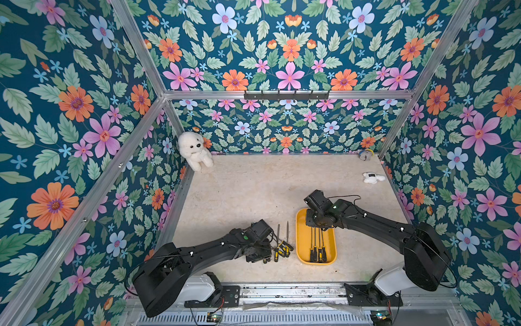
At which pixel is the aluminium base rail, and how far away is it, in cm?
(331, 304), 73.5 cm
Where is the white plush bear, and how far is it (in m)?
(196, 155), 1.088 m
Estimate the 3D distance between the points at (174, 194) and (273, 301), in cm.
74.9
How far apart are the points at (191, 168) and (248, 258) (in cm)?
63.6
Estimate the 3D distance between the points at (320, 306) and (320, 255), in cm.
17.7
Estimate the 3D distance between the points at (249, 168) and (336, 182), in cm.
50.0
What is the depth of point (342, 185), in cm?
108.9
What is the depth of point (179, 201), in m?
1.07
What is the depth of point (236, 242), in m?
0.59
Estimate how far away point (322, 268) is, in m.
0.82
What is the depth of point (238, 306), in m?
0.73
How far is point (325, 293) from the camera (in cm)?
76.4
